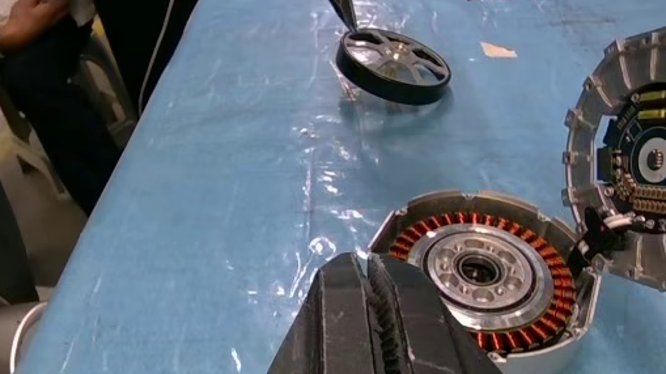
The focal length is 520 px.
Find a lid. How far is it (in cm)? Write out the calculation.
Position in the image: (645, 158)
Endpoints: (646, 33), (646, 284)
Size in the image = 284 − 33 = 251 px
Physical size ≈ 8.8 cm
Depth = focal length × physical size ÷ size in the image = 520 × 8.8 ÷ 251 = 18.2 cm
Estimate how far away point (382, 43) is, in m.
0.37
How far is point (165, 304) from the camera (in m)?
0.24
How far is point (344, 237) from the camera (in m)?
0.27
